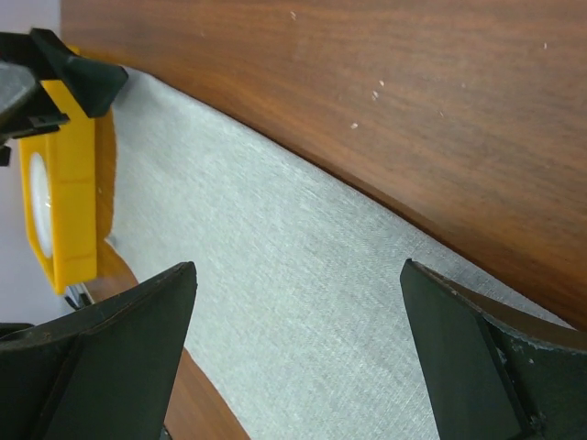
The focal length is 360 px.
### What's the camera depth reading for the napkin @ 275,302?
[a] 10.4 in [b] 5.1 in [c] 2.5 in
[a]

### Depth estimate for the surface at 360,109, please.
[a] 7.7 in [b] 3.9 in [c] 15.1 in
[a]

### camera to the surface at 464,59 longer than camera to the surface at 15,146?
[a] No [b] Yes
[a]

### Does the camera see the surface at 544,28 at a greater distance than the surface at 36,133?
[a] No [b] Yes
[a]

